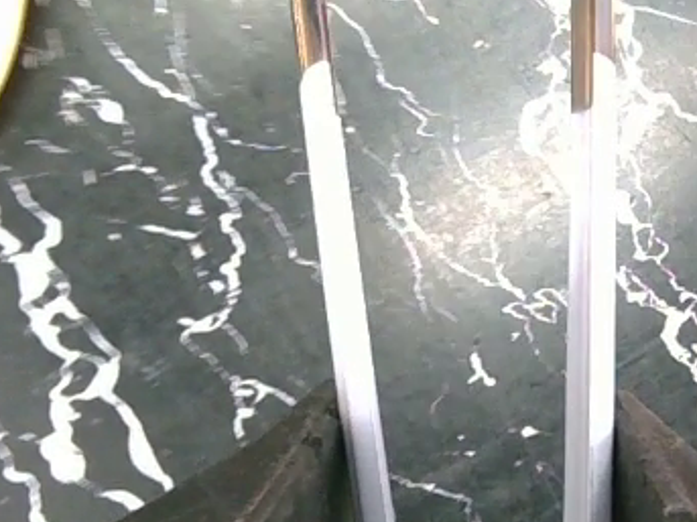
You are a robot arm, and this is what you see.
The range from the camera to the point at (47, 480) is 349 mm.
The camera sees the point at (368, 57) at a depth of 310 mm.
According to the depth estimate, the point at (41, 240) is 325 mm from the camera.
